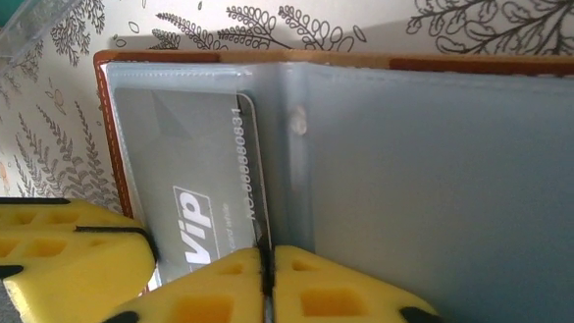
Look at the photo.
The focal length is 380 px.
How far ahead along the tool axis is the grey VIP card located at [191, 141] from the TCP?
1.5cm
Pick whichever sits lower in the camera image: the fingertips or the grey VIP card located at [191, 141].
the fingertips
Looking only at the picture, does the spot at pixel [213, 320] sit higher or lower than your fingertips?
lower
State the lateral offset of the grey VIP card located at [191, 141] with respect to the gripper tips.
left by 1.9cm
